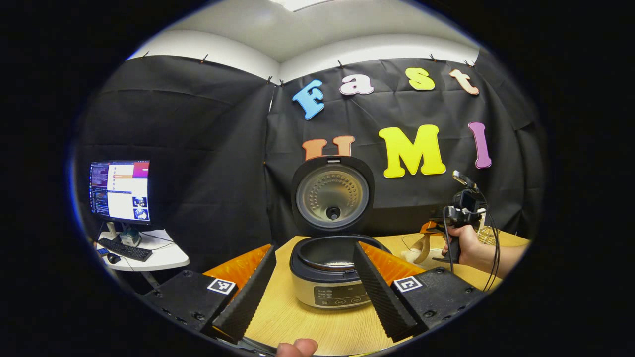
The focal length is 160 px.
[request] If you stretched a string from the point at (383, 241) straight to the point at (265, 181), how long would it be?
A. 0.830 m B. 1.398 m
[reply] A
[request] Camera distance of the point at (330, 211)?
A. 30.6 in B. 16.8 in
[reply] B
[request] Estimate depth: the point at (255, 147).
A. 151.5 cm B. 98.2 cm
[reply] B
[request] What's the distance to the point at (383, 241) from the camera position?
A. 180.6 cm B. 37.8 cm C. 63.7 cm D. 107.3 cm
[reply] C
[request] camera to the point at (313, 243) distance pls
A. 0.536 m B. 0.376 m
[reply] B
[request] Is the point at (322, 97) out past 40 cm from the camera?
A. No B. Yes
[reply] B
